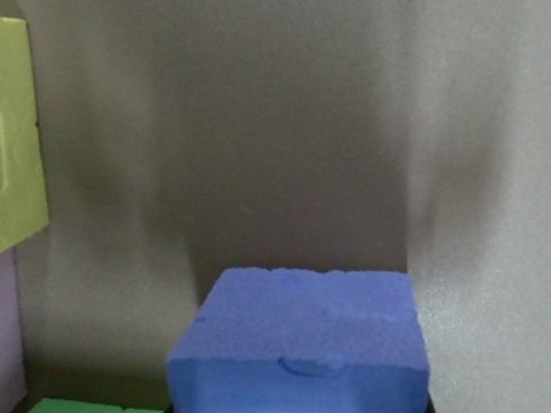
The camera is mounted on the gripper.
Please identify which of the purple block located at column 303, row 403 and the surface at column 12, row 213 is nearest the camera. The purple block located at column 303, row 403
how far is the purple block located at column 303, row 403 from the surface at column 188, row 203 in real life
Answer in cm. 7.6 cm
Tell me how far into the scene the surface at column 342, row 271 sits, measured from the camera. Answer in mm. 167 mm
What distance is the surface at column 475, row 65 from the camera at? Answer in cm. 14.9 cm
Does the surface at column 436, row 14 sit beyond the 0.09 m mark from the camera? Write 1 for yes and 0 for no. 1
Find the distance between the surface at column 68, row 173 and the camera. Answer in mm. 178 mm
